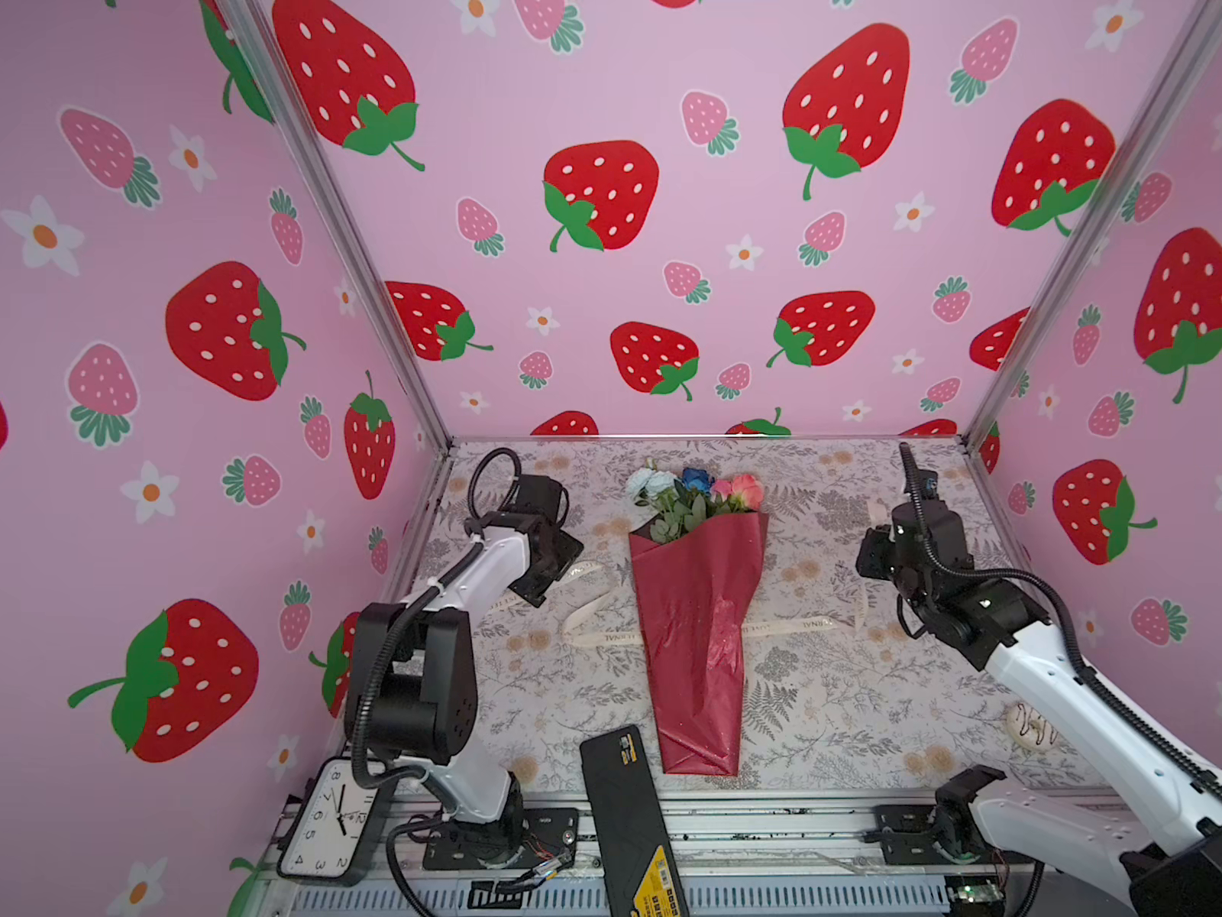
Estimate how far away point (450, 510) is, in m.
1.125
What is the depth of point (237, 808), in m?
0.690
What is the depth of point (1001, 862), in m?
0.726
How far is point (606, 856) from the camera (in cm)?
72.4
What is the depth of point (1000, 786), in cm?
64.5
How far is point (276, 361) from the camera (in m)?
0.767
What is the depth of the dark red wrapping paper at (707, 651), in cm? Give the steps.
Actual size ~ 40.0 cm
Edge pixels: (698, 525), (716, 777)
Size in the image = sqrt((716 - 698)**2 + (777 - 525)**2) = 253 px
Focal length ~ 560 px
Depth = focal length * actual size / size in the image = 560 * 40.0 / 253 = 88.5 cm
